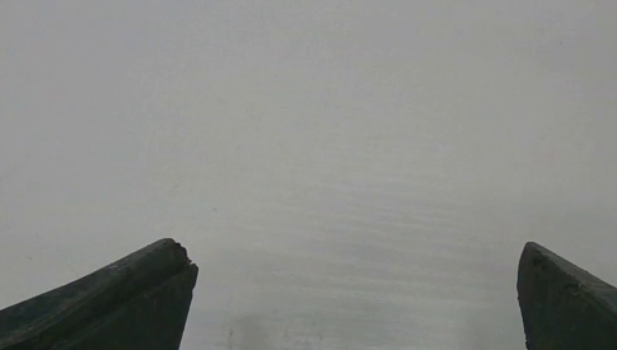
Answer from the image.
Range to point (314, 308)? Point (314, 308) appears at a camera distance of 194 mm.
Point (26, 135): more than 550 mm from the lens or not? No
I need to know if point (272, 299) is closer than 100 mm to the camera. No
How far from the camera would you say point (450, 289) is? The estimated depth of point (450, 289) from the camera is 191 mm.
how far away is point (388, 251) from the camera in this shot Looking through the camera, point (388, 251) is about 201 mm away.
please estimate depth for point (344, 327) Point (344, 327) lies at roughly 189 mm from the camera.
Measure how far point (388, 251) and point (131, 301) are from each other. The Euclidean distance from point (388, 251) to point (131, 301) measures 108 mm.
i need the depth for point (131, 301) Point (131, 301) is at a depth of 114 mm.
